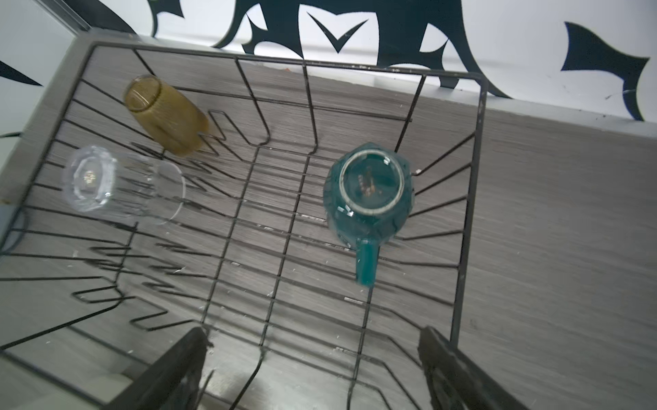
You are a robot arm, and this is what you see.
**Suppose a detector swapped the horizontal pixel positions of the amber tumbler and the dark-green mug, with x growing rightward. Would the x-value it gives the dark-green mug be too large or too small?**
too small

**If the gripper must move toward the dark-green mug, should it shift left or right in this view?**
right

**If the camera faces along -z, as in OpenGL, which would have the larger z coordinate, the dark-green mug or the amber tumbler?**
the dark-green mug

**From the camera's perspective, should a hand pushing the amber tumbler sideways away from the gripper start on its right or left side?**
right

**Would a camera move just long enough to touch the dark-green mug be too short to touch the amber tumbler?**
yes

